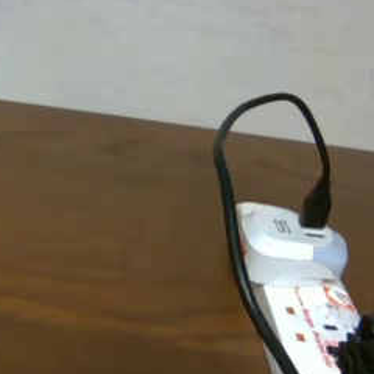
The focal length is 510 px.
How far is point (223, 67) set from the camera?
60.7cm

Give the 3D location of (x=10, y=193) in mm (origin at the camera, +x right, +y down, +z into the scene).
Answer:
(-154, 6, 423)

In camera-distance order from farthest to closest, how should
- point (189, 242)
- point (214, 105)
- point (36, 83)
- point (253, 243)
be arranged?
point (214, 105), point (36, 83), point (189, 242), point (253, 243)

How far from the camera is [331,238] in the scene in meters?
0.37

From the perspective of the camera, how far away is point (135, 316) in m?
0.33

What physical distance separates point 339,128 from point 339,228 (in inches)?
8.15

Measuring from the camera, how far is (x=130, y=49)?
0.58 m

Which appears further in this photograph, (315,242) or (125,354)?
(315,242)

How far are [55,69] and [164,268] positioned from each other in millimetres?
316

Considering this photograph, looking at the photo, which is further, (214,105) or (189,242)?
(214,105)

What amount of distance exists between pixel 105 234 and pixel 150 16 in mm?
282

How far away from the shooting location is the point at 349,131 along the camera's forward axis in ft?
2.19

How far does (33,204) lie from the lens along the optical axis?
416 mm

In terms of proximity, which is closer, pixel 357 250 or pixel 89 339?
pixel 89 339

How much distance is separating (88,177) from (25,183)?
0.201ft

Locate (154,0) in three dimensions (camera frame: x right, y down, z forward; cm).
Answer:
(-3.6, -20.5, 55.8)

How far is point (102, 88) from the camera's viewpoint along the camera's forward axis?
1.974ft

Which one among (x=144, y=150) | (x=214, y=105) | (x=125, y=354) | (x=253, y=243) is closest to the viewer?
(x=125, y=354)

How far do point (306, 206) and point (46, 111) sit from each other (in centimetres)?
34.7

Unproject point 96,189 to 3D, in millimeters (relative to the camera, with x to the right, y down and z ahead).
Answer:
(-84, 2, 458)

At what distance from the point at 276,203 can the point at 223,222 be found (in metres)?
0.07

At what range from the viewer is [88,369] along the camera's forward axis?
0.29 meters

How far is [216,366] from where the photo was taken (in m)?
0.31
